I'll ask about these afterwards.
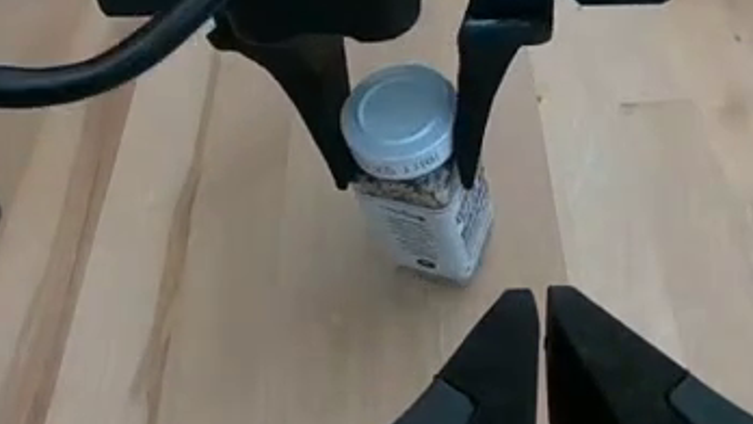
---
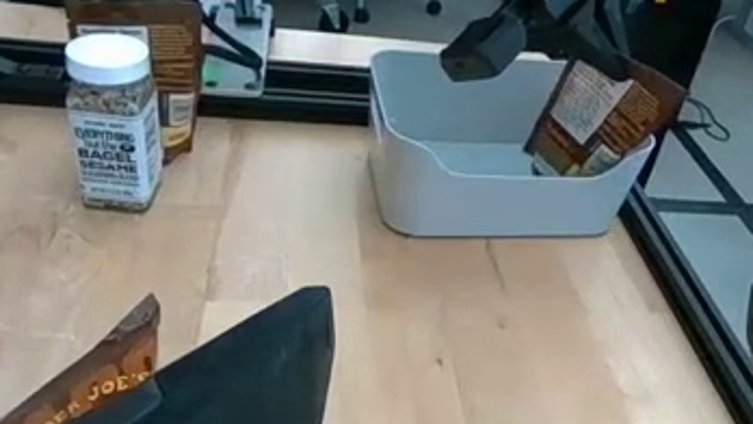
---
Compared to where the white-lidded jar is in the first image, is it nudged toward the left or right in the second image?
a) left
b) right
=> a)
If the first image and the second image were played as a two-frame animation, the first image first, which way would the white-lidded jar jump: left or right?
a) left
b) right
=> a)
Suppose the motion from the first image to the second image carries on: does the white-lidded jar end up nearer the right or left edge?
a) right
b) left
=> b)
